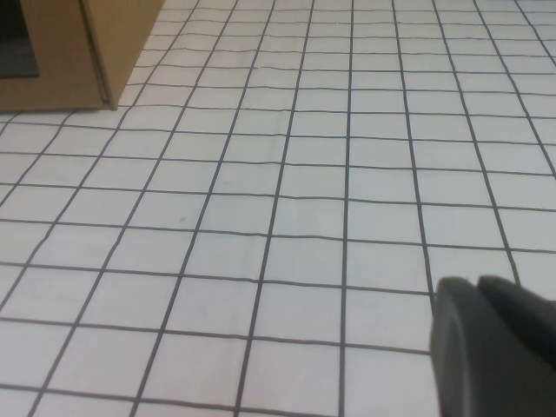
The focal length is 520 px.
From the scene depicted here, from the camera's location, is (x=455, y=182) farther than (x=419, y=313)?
Yes

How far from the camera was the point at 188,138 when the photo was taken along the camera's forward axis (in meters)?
0.417

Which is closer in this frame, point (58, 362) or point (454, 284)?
point (454, 284)

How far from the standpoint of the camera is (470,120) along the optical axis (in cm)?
41.7

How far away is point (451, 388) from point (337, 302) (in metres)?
0.182

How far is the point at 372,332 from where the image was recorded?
0.887 feet

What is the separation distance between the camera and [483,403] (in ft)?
0.221

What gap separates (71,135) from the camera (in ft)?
1.400

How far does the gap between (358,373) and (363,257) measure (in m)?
0.078

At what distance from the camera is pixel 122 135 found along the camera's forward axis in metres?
0.424

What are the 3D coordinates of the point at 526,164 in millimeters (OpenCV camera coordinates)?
(179, -35, 371)

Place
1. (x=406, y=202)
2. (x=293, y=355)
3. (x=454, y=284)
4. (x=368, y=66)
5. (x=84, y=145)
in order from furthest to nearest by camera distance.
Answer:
(x=368, y=66) > (x=84, y=145) > (x=406, y=202) > (x=293, y=355) > (x=454, y=284)

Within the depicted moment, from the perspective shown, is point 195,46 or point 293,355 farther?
point 195,46

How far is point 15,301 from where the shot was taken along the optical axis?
298 mm

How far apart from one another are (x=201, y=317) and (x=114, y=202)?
0.400 feet

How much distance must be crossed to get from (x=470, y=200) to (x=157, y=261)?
204 millimetres

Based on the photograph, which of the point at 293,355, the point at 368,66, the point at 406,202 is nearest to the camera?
the point at 293,355

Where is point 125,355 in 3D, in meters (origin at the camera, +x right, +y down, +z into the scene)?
(-0.074, 0.072, 0.267)

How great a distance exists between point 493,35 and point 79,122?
408mm

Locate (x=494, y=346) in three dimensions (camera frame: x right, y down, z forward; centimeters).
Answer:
(3.3, 2.0, 7.9)

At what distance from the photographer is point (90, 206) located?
0.358 meters

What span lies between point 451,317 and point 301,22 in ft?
1.752

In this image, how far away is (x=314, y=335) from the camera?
0.270m
